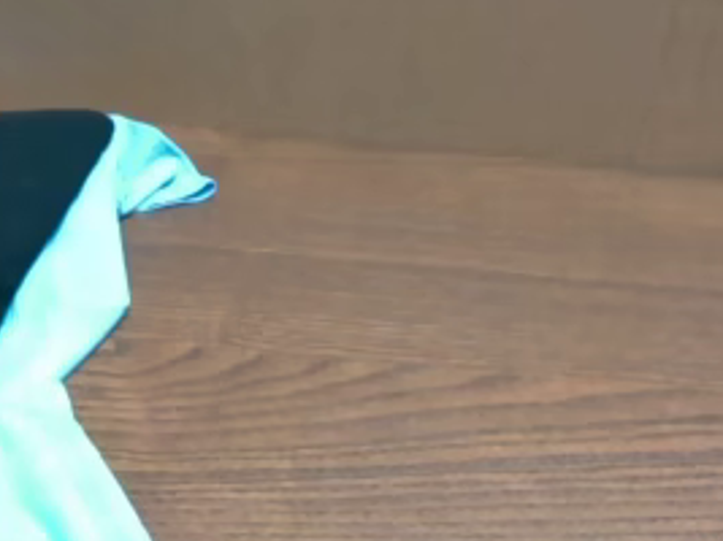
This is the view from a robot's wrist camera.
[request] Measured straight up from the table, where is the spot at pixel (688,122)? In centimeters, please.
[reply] approximately 3.7 cm
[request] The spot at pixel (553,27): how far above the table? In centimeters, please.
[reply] approximately 9.4 cm
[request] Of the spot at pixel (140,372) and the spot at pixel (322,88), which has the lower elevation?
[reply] the spot at pixel (140,372)
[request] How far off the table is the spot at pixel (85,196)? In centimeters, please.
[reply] approximately 2.8 cm
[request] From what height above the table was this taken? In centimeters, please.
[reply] approximately 24.8 cm
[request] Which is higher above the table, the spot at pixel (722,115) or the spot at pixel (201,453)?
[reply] the spot at pixel (722,115)
